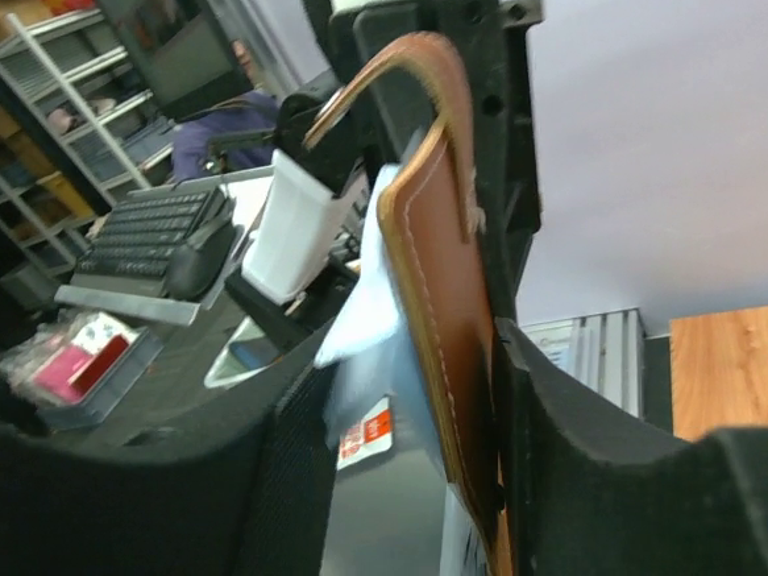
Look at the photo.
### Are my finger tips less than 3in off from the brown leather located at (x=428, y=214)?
Yes

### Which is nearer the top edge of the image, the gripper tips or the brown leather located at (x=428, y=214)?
The brown leather located at (x=428, y=214)

